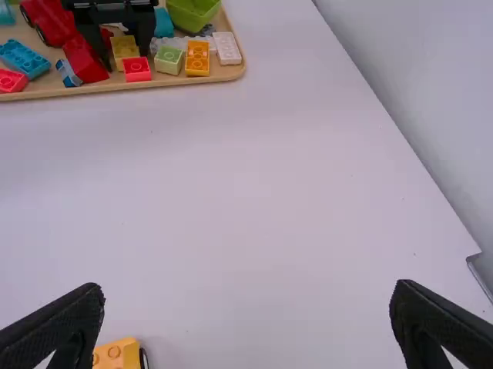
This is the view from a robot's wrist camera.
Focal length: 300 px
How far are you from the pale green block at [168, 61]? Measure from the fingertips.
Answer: 39.2 cm in a straight line.
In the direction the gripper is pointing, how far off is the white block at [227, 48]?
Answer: 43.3 cm from the fingertips.
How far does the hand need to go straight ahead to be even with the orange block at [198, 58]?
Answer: 38.5 cm or so.
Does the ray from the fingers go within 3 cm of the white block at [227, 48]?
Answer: Nope
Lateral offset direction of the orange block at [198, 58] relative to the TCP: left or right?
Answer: My answer: left.
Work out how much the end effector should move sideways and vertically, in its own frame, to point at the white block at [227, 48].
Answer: It's 3.3 cm to the left and 6.5 cm up.
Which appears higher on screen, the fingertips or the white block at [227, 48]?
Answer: In the photo, the white block at [227, 48] appears higher than the fingertips.
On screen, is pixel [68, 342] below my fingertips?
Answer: Yep.
